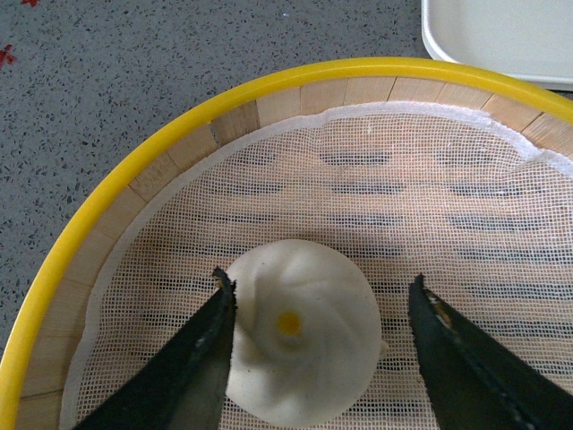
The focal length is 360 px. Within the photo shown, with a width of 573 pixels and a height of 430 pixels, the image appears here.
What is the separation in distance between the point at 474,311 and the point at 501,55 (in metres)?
0.152

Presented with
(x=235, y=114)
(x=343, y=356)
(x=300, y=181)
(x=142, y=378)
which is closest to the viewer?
(x=142, y=378)

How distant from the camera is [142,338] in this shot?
12.4 centimetres

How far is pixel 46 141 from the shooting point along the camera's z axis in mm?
189

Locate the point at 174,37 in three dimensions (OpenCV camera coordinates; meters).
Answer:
(-0.066, -0.109, 0.211)

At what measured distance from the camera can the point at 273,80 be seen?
0.408 feet

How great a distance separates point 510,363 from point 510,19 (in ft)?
0.735

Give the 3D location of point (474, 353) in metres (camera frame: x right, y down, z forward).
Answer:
(0.038, 0.027, 0.072)

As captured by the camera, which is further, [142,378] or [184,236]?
[184,236]

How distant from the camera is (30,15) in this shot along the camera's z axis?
221mm

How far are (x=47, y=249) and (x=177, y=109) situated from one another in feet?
0.311

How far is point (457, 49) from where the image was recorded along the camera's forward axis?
0.198m

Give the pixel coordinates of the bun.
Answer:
[300, 331]

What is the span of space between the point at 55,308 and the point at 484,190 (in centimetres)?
15.7

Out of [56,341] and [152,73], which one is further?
[152,73]

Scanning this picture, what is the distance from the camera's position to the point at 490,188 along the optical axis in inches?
5.63

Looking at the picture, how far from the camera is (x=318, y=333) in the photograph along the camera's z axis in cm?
9.9

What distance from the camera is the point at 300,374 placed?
9.7 cm
